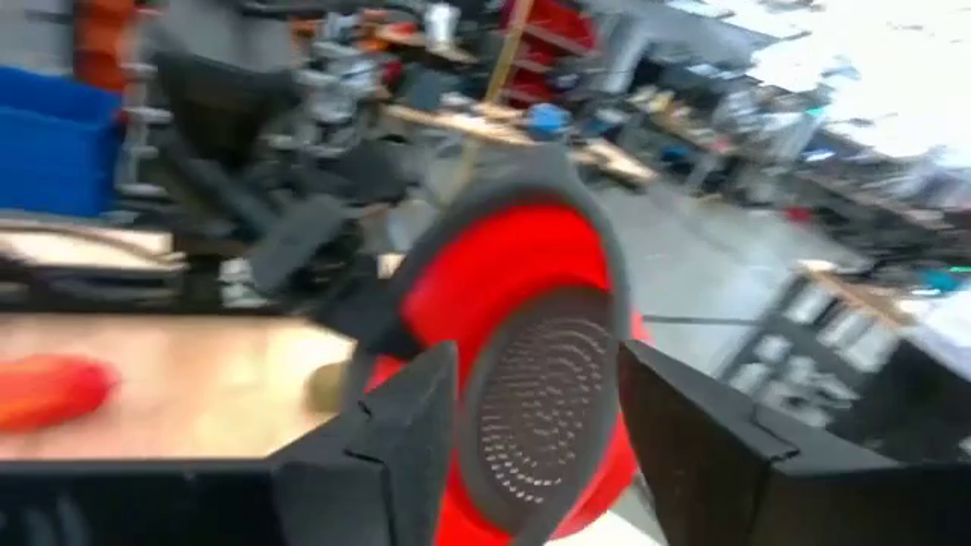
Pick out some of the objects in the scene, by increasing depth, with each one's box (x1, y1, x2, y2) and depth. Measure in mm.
1. red plastic object: [372, 205, 637, 546]; 279 mm
2. black chair: [300, 138, 422, 206]; 314 mm
3. red plastic object: [0, 355, 114, 432]; 429 mm
4. brown cylindrical object: [306, 362, 346, 414]; 582 mm
5. blue plastic bin: [0, 67, 121, 217]; 1763 mm
6. red plastic object: [382, 61, 404, 86]; 2214 mm
7. red plastic object: [784, 206, 812, 224]; 5172 mm
8. red storage rack: [502, 0, 596, 106]; 5246 mm

